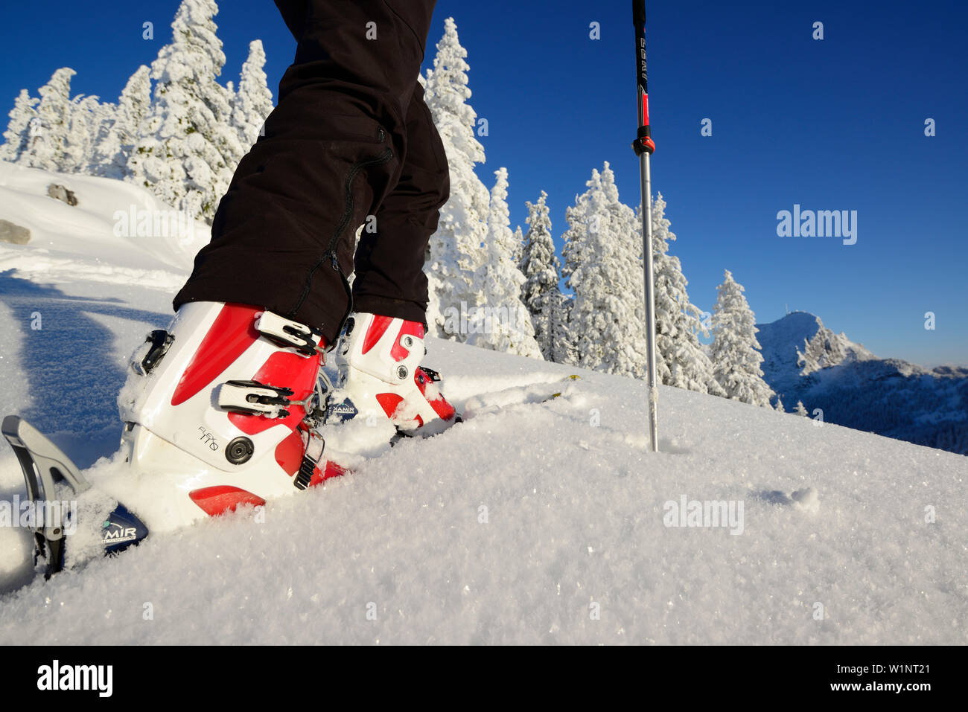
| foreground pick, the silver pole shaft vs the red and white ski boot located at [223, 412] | red and white ski boot |
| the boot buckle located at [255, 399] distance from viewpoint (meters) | 0.594 |
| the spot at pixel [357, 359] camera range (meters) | 0.867 |
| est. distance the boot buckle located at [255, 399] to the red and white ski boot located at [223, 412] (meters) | 0.035 |
